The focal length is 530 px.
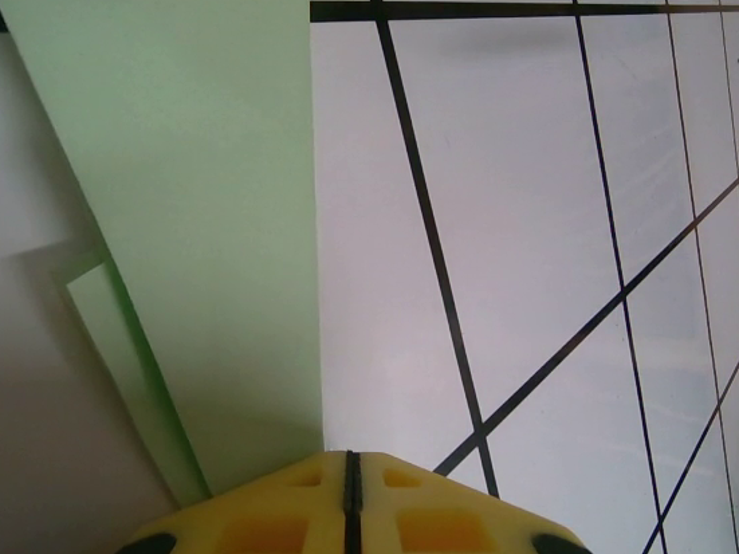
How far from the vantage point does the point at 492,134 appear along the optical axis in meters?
0.141

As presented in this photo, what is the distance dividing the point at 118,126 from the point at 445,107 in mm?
81

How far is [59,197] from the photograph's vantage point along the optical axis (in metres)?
0.067

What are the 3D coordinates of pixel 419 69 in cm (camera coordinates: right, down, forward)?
(1.1, -4.7, 12.0)

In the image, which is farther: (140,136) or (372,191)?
(372,191)

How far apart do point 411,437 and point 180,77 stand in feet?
0.272

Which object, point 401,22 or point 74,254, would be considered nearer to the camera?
point 74,254

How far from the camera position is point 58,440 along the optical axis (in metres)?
0.066

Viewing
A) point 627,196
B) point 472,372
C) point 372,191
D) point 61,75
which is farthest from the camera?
point 627,196

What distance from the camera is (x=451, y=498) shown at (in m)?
0.073

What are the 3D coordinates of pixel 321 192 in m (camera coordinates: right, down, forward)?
(-0.009, -0.016, 0.099)

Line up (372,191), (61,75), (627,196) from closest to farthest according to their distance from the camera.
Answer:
(61,75) < (372,191) < (627,196)

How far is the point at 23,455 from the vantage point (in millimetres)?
63

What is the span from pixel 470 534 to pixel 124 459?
4.8 cm

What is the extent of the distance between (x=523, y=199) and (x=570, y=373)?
5.8 centimetres

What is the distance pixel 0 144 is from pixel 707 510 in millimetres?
325

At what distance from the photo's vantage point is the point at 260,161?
0.080m

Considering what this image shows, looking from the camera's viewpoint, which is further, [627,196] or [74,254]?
[627,196]

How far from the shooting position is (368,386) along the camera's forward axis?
0.347ft

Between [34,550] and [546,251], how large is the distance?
5.52 inches

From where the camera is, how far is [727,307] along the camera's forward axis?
307 millimetres

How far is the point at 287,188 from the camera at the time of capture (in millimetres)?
83

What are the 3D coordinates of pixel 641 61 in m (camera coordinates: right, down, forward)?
(0.111, -0.088, 0.220)
